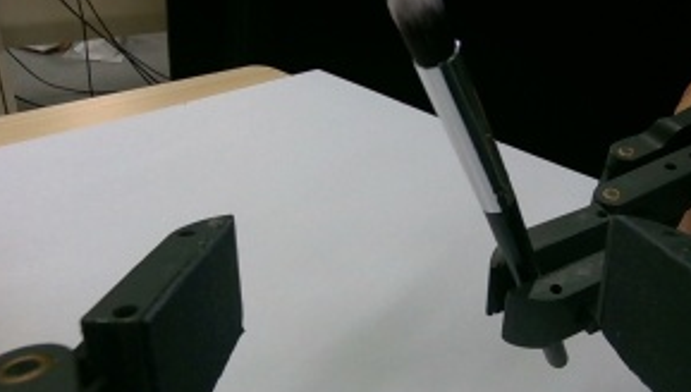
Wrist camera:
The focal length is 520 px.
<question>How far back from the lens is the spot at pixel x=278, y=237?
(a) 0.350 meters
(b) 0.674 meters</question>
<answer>a</answer>
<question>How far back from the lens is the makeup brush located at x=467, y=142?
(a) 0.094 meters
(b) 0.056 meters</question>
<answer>a</answer>
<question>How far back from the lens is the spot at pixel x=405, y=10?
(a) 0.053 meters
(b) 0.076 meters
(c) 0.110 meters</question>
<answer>b</answer>
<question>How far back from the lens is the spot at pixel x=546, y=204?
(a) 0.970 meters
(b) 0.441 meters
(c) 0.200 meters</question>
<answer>b</answer>
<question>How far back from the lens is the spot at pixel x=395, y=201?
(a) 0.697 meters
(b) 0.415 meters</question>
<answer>b</answer>
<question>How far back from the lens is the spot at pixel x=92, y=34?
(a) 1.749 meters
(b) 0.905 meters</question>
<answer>a</answer>
